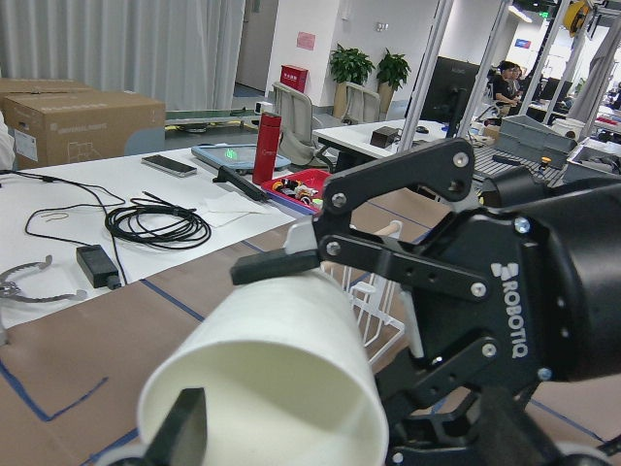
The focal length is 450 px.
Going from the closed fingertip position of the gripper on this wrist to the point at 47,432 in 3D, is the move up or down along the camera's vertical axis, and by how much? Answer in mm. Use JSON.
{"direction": "down", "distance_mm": 147}

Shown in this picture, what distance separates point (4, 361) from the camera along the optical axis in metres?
0.53

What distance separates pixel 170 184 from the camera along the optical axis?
1287 millimetres

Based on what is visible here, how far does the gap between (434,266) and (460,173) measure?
3.7 centimetres

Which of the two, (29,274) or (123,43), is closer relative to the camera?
(29,274)

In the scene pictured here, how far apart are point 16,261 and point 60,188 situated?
354mm

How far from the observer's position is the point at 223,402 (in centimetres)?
15.6

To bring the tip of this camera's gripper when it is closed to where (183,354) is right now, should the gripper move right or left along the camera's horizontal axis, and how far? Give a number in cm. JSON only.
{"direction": "left", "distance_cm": 5.2}

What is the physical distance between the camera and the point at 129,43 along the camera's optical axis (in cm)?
367.2

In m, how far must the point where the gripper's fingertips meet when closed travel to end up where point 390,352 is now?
0.56

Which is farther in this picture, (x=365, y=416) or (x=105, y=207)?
(x=105, y=207)

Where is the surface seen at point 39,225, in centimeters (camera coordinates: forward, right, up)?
(95.8, -58.3, 2.0)

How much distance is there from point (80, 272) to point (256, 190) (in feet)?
1.89

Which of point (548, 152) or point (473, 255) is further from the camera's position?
point (548, 152)

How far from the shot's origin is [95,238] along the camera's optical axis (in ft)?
3.13

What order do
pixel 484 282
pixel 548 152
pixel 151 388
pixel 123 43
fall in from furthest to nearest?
pixel 123 43
pixel 548 152
pixel 484 282
pixel 151 388

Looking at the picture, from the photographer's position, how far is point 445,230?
180 mm

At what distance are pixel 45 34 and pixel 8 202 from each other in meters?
2.76

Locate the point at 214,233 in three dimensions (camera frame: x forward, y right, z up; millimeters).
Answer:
(1086, -236, 3)

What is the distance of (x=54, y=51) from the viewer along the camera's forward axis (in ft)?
10.59

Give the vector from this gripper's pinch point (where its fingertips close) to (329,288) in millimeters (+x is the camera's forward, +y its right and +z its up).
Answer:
(24, -6, 35)

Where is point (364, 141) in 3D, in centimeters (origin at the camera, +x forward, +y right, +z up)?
(223.7, 25.6, 46.6)

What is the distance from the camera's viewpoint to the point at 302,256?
17.6 centimetres

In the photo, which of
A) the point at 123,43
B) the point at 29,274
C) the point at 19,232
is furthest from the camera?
the point at 123,43

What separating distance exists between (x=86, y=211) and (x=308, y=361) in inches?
41.38

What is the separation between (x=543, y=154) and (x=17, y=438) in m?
2.35

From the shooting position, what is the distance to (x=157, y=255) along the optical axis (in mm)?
948
